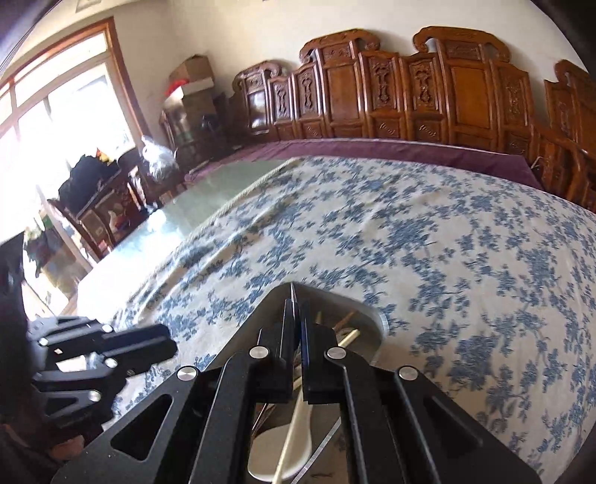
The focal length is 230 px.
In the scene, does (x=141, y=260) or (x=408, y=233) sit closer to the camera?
(x=408, y=233)

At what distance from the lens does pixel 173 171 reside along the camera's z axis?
1.554 meters

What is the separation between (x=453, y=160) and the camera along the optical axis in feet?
2.304

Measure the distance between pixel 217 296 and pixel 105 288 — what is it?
41.4 cm

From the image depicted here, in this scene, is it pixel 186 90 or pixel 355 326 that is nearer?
pixel 355 326

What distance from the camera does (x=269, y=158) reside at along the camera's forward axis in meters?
1.186

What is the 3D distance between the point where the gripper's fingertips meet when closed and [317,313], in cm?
11.0

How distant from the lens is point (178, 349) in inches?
10.29

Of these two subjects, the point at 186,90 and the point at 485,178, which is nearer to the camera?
the point at 485,178

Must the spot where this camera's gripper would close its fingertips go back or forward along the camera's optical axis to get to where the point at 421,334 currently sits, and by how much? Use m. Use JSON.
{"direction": "forward", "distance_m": 0.071}

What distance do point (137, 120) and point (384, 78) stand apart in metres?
2.025

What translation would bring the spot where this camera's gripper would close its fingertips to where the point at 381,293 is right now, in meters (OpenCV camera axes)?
(0.099, 0.013, 0.125)

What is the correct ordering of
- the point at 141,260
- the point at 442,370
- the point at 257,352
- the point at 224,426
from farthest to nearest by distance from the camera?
1. the point at 141,260
2. the point at 442,370
3. the point at 257,352
4. the point at 224,426

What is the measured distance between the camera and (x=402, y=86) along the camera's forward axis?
33.11 inches

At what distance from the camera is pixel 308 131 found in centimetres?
132.3

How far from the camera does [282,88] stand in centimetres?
127.0

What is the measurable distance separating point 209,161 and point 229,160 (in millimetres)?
274

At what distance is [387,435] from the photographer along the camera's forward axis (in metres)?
0.041

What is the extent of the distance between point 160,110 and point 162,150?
1.596 ft

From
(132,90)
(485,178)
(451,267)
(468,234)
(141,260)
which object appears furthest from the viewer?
(132,90)

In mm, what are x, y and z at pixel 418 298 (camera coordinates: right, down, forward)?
(139, 54, 233)

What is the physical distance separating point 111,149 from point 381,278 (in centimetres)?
389.4

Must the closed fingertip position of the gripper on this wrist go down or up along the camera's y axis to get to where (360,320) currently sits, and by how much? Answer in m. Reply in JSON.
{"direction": "down", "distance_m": 0.029}

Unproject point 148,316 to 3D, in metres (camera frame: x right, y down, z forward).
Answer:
(-0.251, 0.111, 0.321)

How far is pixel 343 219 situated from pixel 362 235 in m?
0.056

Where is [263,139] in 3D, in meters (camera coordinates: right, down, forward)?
(-0.248, -0.848, 1.585)

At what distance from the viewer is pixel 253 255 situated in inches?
14.70
